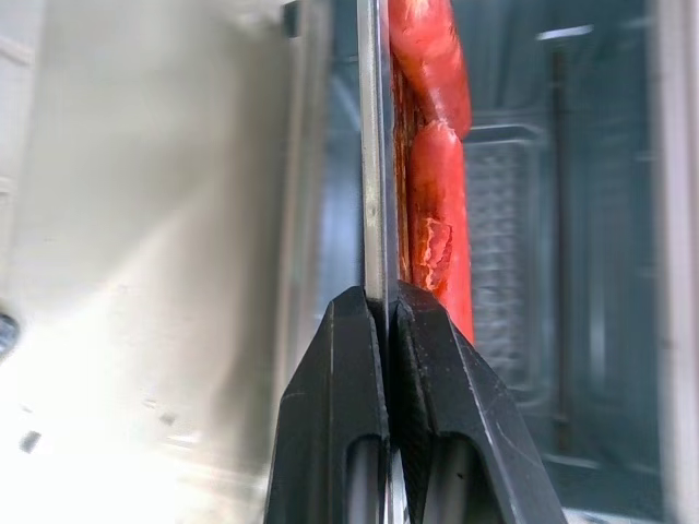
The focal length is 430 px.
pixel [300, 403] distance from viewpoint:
63 millimeters
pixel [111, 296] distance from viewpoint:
170 millimeters
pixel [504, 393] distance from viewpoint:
64 millimeters
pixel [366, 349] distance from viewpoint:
67 millimeters
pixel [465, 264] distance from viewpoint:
112 millimeters
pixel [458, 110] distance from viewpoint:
120 millimeters
